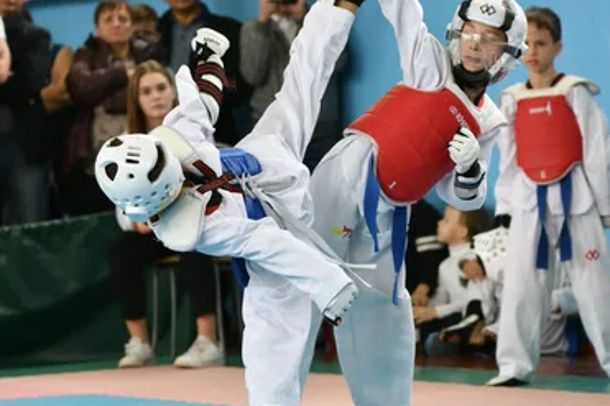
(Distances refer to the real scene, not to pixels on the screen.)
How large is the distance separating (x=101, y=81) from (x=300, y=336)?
7448 millimetres

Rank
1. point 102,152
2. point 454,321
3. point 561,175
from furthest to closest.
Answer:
point 454,321
point 561,175
point 102,152

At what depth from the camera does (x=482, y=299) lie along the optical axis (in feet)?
48.2

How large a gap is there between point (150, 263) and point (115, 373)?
113 centimetres

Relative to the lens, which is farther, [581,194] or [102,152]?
[581,194]

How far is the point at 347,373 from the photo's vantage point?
880cm

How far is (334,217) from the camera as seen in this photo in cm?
878

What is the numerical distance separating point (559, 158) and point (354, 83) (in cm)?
413

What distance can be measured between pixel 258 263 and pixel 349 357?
2.67 ft

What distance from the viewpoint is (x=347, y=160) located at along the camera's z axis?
8844 millimetres

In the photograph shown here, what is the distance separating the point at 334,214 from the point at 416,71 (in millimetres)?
569

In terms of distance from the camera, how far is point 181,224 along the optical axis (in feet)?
25.9

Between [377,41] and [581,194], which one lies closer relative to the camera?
[581,194]

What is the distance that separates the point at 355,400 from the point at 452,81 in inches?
45.5

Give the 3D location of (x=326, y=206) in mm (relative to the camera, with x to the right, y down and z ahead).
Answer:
(73, 11, 8811)

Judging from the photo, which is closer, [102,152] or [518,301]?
[102,152]

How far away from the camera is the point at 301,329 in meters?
8.15

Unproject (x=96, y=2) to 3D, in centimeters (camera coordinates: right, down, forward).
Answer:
(-153, -147, 1896)

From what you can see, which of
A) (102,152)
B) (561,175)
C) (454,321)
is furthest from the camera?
(454,321)

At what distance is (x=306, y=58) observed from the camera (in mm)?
8729

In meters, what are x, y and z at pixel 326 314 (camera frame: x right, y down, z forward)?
(0.06, 0.33, 7.67)

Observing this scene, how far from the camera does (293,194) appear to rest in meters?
8.37

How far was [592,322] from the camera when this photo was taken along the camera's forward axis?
1252 cm
